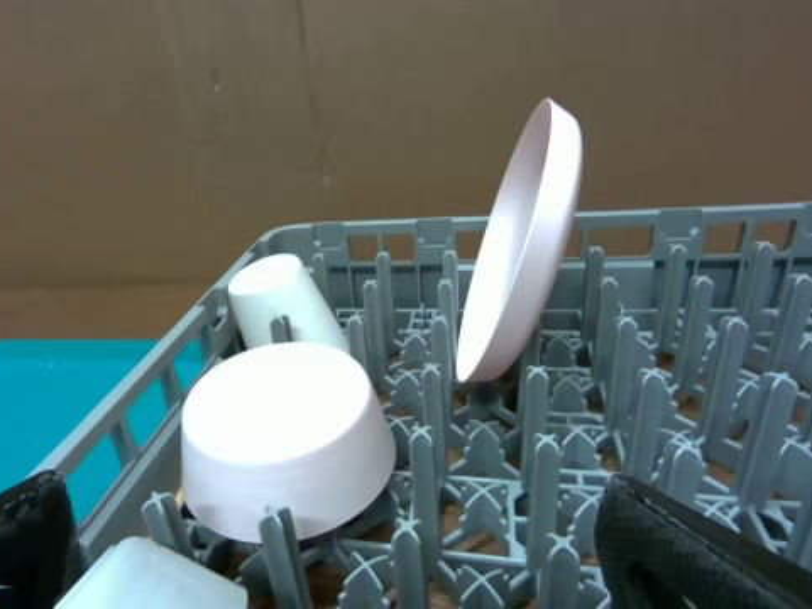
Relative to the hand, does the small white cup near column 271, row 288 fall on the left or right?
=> Left.
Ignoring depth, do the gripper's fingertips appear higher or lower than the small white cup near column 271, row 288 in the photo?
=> Lower.
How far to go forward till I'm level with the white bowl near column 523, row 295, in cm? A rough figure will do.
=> 17 centimetres.
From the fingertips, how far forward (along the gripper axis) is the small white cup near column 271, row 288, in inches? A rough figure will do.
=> 11 inches.
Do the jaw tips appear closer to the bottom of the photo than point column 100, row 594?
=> No.
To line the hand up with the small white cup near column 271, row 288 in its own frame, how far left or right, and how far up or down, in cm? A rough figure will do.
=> Left 4 centimetres and down 7 centimetres.
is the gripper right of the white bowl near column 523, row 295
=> No.
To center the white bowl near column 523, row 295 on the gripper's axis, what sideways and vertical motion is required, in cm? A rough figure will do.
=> Right 9 centimetres and down 3 centimetres.
